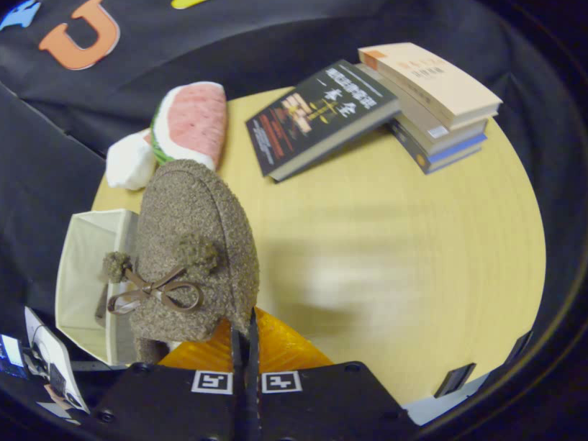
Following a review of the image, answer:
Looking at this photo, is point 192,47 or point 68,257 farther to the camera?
point 192,47

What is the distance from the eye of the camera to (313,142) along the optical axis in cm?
34.5

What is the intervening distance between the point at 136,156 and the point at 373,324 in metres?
0.597

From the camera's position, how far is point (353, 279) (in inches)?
12.50

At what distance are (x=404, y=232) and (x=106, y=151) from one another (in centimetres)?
118.1

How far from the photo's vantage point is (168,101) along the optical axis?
387 mm

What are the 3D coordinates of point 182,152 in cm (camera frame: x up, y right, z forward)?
(13.9, -19.6, 36.4)

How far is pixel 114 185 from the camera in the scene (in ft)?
1.388

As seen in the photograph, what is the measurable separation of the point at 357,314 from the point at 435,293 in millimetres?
124

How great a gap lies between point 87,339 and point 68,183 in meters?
0.891

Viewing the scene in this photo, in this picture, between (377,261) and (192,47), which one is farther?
(192,47)

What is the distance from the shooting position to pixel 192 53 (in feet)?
1.422

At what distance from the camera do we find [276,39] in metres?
0.423

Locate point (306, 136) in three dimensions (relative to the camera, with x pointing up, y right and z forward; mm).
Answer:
(155, 24, 354)

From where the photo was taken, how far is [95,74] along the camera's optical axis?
0.384m

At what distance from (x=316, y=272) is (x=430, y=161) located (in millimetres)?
272

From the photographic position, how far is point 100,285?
0.326 meters

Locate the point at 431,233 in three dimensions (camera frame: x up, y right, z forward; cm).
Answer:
(-2.6, 21.7, 31.5)

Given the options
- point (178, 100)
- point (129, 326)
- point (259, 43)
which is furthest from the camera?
point (259, 43)

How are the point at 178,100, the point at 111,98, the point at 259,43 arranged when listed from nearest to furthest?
the point at 178,100 → the point at 259,43 → the point at 111,98

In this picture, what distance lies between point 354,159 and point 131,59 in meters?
0.721

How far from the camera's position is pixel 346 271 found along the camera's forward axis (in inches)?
12.82

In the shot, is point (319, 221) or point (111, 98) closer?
point (319, 221)
